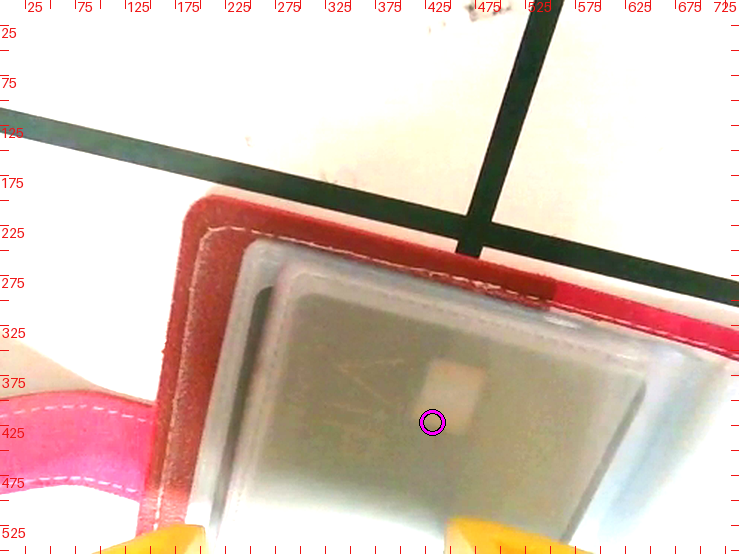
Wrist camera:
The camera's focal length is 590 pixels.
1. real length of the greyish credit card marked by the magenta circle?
It's about 0.054m long.
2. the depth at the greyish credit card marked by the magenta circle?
Around 0.093m.
